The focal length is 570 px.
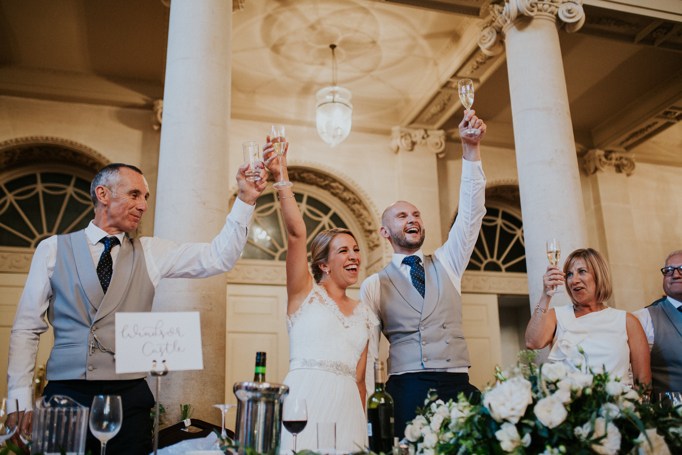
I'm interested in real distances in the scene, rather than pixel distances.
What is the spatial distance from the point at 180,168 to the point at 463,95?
2.04m

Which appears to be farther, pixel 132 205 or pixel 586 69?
pixel 586 69

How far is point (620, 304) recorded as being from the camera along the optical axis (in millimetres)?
8789

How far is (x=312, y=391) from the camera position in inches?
104

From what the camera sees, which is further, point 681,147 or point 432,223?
point 681,147

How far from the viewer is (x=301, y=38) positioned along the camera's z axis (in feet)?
24.4

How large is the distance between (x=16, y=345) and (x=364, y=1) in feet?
18.6

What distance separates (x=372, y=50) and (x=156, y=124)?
314 centimetres

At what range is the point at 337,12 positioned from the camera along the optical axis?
6.97m

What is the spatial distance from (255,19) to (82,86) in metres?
2.67

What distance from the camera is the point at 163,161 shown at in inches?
160

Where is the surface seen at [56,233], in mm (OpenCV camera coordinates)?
(-3845, 81, 7715)

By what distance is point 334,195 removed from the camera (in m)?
8.99

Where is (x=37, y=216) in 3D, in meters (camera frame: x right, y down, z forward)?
(-4.11, -0.15, 7.71)

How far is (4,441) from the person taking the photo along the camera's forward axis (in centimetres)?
193

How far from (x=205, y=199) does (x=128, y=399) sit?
1.81 metres

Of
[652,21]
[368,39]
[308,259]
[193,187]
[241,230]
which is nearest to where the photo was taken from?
[241,230]

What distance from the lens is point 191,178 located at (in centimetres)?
394

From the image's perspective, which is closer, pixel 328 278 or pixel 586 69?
pixel 328 278

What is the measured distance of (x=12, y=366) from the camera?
2.38 metres

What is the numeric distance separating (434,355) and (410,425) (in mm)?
1131

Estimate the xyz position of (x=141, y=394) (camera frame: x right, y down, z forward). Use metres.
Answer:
(-0.85, 0.72, 2.44)

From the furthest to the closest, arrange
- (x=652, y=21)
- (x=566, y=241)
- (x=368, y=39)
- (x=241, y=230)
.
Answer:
(x=368, y=39) > (x=652, y=21) > (x=566, y=241) > (x=241, y=230)
